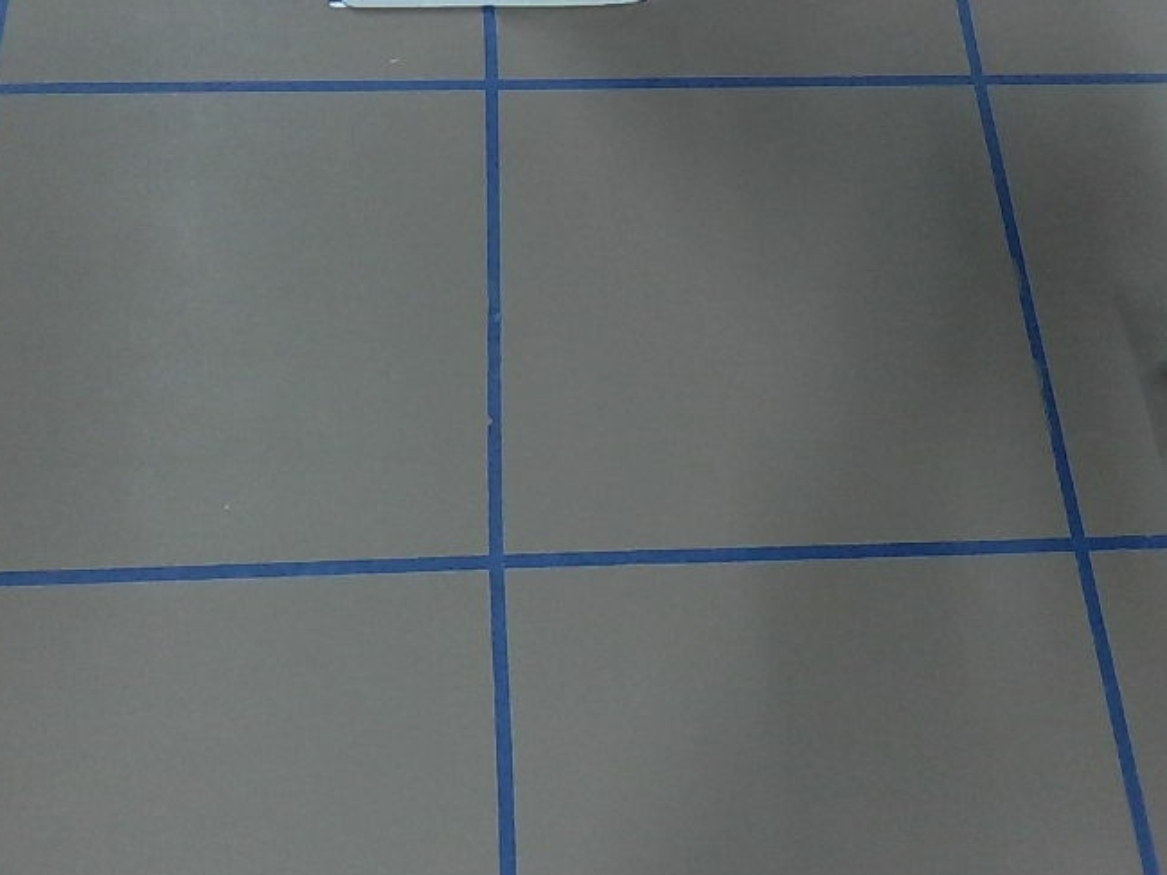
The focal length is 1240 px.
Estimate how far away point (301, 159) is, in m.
0.96
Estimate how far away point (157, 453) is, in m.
0.85
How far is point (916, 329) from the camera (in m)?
0.92
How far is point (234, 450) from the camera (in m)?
0.86
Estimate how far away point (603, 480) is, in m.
0.86
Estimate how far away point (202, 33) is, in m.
1.01
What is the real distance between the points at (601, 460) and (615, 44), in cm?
36.8
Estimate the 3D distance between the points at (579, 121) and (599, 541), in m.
0.35
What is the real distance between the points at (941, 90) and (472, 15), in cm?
39.0
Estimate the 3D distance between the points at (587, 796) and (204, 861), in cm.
23.5
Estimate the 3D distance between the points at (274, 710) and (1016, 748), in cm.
47.5
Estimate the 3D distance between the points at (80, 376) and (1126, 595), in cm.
74.2
